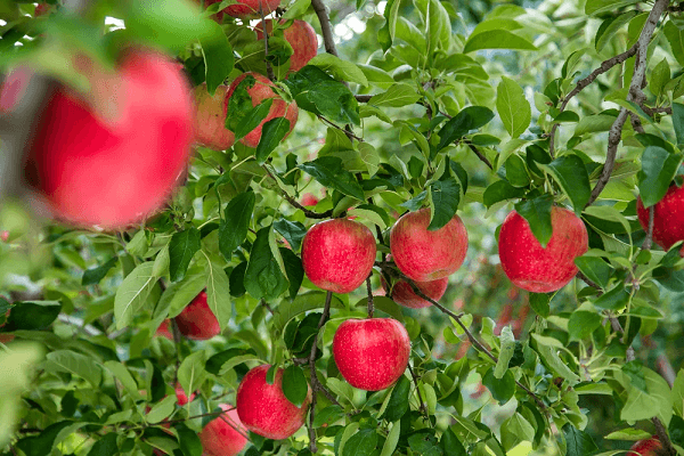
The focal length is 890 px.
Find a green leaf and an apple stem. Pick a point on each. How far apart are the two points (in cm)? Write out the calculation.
Green leaf: pixel (497, 41), depth ≈ 94.4 cm
Apple stem: pixel (369, 295), depth ≈ 88.8 cm
Difference in the image plane ≈ 29.9 cm
Depth difference = 94.4 - 88.8 = 5.6 cm
Total distance = √(difference in the image plane² + depth difference²) = √(29.9² + 5.6²) = 30.4 cm
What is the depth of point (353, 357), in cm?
85.5
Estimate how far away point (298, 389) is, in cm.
84.9
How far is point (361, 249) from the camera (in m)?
0.844
